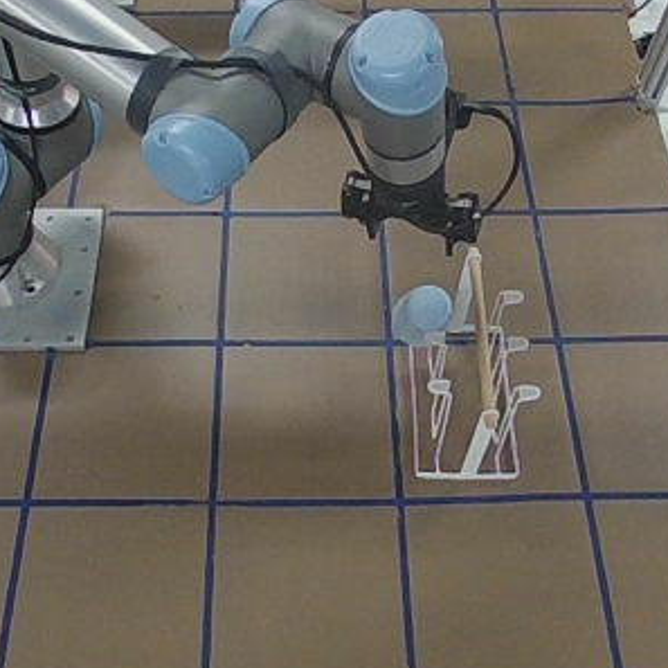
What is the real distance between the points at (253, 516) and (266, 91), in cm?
55.9
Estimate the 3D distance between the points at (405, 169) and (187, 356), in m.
0.511
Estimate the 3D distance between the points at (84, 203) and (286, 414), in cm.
49.2
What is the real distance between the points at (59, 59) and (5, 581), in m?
0.628
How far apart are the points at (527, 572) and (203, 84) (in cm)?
68.7
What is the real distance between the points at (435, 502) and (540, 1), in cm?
104.1
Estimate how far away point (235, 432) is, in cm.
111.2
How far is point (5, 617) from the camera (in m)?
0.997
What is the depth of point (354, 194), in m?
0.880
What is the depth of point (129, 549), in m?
1.034
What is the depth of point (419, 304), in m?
1.027
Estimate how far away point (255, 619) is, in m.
0.992
